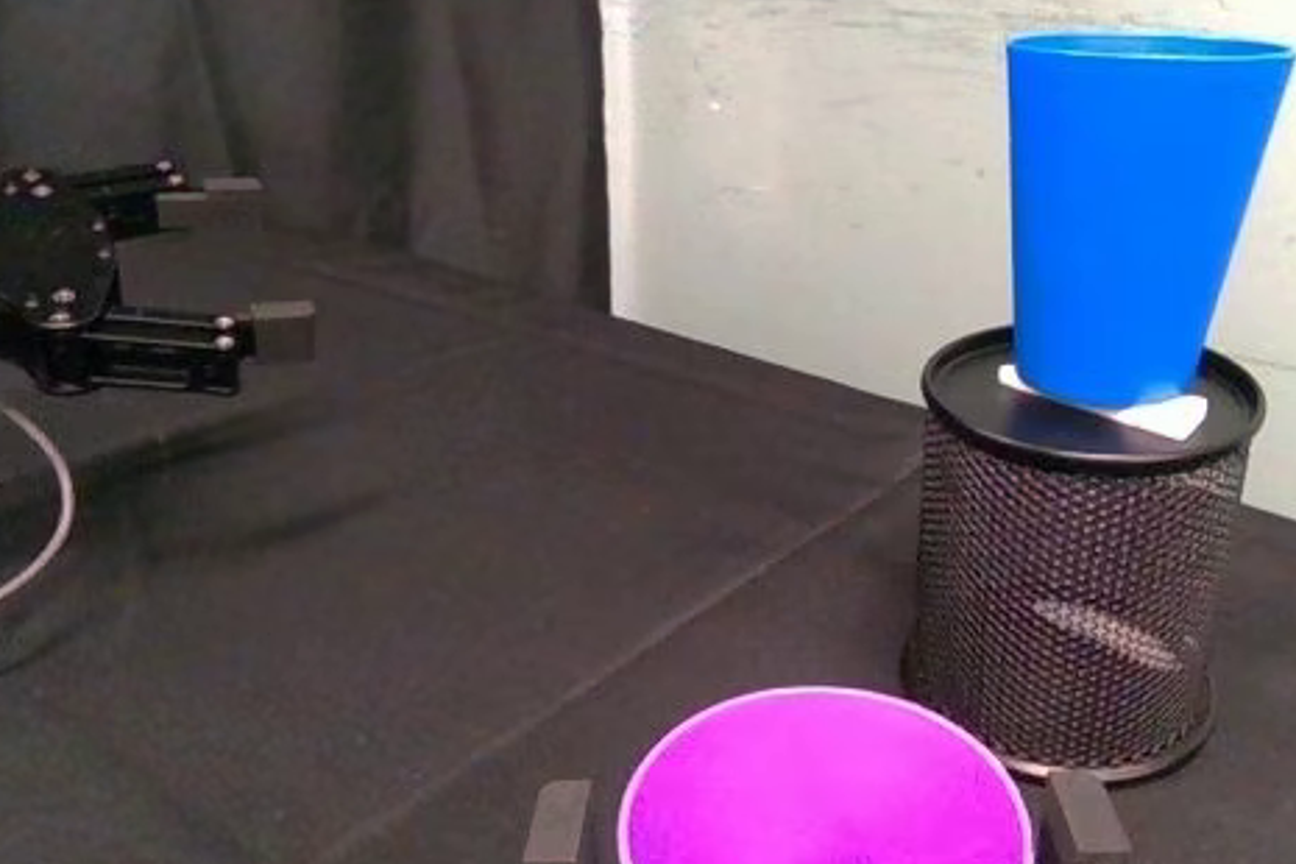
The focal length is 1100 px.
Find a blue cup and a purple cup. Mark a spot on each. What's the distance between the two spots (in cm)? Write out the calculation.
Blue cup: at (1138, 132), depth: about 23.0 cm
Purple cup: at (829, 851), depth: about 17.3 cm
Difference in the image plane: about 14.8 cm
Depth difference = 23.0 - 17.3 = 5.7 cm
Distance = sqrt(difference in the image plane^2 + depth difference^2) = sqrt(14.8^2 + 5.7^2) = 15.9 cm
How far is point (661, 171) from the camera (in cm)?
97.4
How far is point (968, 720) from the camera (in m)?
0.298
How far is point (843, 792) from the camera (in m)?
0.171
